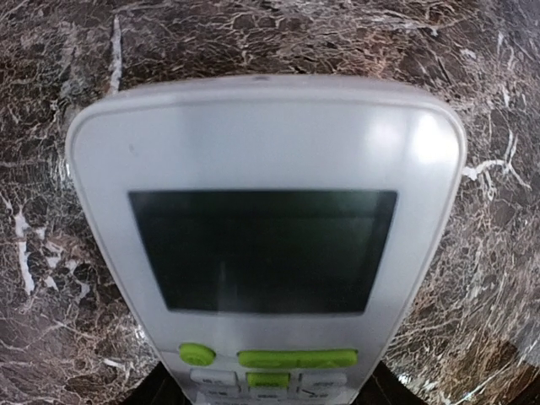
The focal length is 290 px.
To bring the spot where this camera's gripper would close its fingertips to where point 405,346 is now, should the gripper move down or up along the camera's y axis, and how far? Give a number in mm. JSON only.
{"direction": "down", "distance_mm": 34}

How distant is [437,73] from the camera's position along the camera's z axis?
0.413ft

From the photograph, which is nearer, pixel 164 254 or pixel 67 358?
pixel 164 254

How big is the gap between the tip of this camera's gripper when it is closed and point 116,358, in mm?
79

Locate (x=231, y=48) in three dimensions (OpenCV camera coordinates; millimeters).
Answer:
(-13, -63, 105)

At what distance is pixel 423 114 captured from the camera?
0.033 metres

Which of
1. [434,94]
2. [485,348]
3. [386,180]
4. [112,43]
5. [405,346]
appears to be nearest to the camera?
[386,180]

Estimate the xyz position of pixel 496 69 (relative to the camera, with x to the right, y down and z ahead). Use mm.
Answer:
(158, -91, 136)

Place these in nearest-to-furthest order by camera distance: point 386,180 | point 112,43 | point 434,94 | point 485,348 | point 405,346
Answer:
1. point 386,180
2. point 112,43
3. point 434,94
4. point 405,346
5. point 485,348

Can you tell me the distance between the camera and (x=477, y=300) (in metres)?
0.159

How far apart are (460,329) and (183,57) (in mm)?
234

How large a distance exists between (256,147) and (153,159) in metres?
0.015

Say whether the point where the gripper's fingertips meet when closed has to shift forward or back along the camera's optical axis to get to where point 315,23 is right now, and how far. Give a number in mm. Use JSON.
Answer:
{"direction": "forward", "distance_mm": 17}

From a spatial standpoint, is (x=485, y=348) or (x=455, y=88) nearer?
(x=455, y=88)

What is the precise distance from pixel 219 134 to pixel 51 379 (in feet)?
0.550

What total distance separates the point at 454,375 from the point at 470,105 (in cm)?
20.3

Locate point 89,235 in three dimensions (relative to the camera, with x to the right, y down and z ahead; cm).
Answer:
(-7.2, 1.3, 10.4)

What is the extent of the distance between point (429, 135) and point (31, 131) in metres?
0.135

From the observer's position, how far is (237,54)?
0.106 m

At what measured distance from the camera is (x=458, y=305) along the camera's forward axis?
154 mm

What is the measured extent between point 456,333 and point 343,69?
0.188m

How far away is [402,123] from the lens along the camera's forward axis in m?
0.033

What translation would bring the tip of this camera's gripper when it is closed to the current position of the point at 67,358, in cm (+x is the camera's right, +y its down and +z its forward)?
(-10.1, 2.4, 1.6)

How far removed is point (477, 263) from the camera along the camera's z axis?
6.00 inches

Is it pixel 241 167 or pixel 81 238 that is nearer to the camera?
pixel 241 167

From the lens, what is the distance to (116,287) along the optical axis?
0.359 feet

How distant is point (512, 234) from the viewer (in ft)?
0.522
